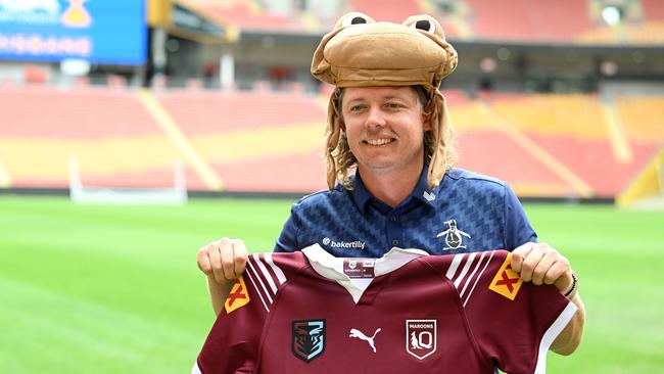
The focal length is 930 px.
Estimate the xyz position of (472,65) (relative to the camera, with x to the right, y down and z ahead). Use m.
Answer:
(6.65, -5.73, 43.97)

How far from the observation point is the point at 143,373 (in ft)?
18.6

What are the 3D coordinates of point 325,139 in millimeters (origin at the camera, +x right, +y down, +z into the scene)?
(-21, -149, 2916)

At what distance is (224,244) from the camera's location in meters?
2.71

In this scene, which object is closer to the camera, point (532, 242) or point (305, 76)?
point (532, 242)

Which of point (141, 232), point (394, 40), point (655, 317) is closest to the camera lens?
point (394, 40)

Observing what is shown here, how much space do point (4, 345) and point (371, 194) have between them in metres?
4.46

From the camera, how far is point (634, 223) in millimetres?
20938

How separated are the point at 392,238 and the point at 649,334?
16.2 feet

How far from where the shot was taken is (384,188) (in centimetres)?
282

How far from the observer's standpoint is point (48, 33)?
34.0m

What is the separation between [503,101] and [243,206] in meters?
17.4

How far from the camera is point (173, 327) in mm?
7152

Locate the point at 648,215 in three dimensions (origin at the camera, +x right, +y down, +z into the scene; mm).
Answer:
(8605, 765, 25266)

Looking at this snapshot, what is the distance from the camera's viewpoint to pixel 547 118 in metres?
37.8

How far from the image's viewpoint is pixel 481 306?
2.65 metres

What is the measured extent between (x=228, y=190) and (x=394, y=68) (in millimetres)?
28496

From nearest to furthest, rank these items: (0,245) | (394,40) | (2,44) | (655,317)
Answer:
1. (394,40)
2. (655,317)
3. (0,245)
4. (2,44)

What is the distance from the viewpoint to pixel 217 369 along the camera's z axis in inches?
108

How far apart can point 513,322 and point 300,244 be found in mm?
724

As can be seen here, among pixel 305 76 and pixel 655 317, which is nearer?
pixel 655 317

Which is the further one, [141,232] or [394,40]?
[141,232]

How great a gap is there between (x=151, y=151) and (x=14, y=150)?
4515mm
